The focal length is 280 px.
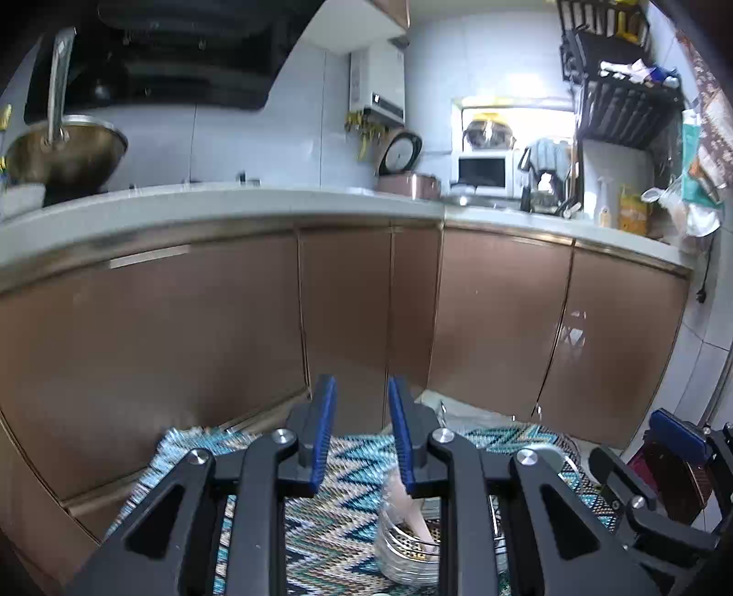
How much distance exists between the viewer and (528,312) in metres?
0.780

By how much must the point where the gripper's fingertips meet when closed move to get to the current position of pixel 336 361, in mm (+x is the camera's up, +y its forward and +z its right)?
(-82, 487, -57)

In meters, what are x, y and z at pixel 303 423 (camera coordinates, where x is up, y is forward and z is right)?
(-0.040, 0.090, -0.021)

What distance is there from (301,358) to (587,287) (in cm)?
80.8

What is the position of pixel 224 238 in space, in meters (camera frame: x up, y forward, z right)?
(0.099, 0.355, -0.194)

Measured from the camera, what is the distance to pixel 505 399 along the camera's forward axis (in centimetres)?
88.8

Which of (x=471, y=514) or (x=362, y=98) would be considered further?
(x=362, y=98)

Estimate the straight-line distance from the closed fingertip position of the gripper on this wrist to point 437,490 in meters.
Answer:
0.068

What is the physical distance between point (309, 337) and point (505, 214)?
0.678m

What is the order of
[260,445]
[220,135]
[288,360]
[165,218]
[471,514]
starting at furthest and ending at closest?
[220,135] > [288,360] > [165,218] > [260,445] > [471,514]

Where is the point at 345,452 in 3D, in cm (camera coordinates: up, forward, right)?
(-18.5, 32.8, -2.2)

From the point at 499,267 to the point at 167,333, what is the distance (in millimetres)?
871

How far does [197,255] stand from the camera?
0.327 meters

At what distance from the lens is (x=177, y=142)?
63.6 centimetres

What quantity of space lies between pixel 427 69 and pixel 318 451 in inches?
74.37

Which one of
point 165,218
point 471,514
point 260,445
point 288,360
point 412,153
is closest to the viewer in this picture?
point 471,514

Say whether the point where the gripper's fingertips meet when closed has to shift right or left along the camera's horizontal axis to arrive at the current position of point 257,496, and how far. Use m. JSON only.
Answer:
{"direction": "left", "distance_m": 0.027}

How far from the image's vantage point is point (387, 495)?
151mm

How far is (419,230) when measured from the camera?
2.586ft

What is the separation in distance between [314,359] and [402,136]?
1211 millimetres

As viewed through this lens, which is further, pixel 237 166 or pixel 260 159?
pixel 260 159

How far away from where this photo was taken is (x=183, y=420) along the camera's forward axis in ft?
1.129

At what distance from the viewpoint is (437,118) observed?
1.284 m

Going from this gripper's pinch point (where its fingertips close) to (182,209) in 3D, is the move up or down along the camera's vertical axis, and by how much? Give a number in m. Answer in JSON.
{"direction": "up", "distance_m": 0.160}

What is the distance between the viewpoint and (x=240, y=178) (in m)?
0.564

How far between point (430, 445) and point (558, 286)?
0.850 metres

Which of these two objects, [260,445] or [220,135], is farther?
[220,135]
